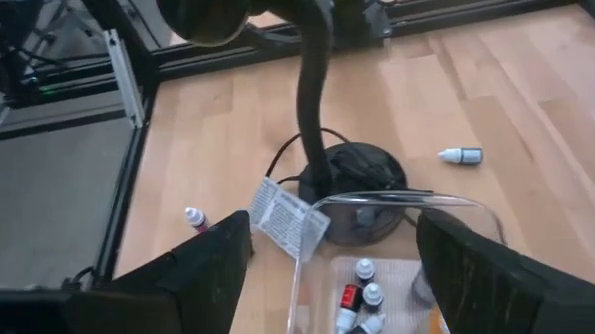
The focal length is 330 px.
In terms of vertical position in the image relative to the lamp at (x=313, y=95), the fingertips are further down.
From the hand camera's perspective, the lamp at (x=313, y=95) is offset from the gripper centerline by 2.6 cm up.
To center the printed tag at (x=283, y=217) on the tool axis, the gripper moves 3.1 cm left and 11.0 cm down.
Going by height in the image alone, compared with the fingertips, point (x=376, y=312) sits lower.
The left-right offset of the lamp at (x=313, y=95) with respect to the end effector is 0.1 cm left.
